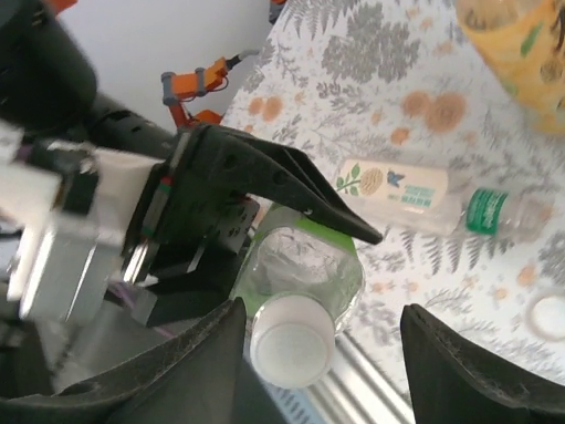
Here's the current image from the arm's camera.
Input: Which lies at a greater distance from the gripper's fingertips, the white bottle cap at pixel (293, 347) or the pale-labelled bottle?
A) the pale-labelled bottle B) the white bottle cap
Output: A) the pale-labelled bottle
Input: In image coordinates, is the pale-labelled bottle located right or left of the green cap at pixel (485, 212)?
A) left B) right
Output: A) left
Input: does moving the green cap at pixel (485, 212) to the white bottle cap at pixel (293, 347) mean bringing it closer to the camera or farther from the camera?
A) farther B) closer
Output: B) closer
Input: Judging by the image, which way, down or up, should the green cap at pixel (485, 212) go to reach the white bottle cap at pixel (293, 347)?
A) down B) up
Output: A) down
